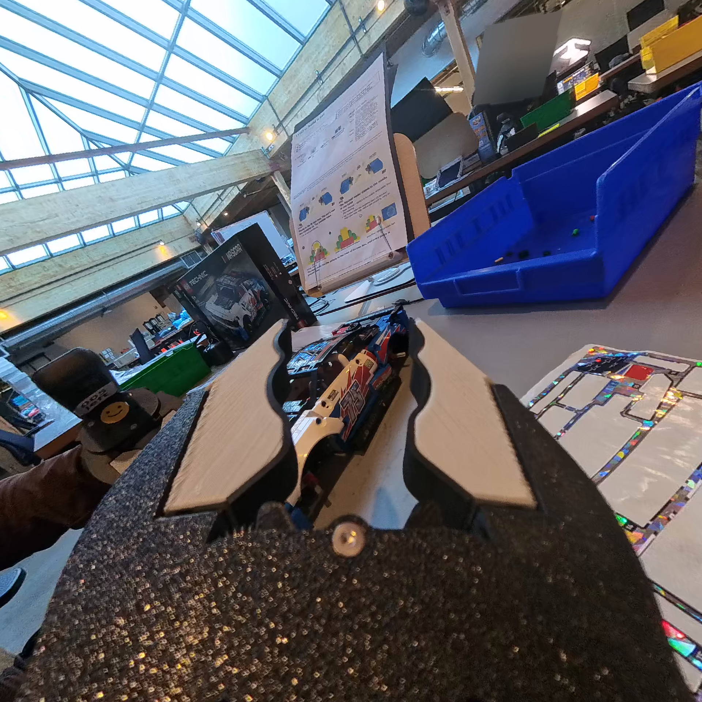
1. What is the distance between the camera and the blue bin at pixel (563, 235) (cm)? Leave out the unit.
41.6
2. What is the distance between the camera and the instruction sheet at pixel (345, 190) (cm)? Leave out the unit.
62.7
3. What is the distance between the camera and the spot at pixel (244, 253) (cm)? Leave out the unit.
64.7
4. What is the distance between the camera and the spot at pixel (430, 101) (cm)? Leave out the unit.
142.4
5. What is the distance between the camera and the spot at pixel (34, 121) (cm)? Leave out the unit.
480.5
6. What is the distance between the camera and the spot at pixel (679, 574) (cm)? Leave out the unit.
10.7
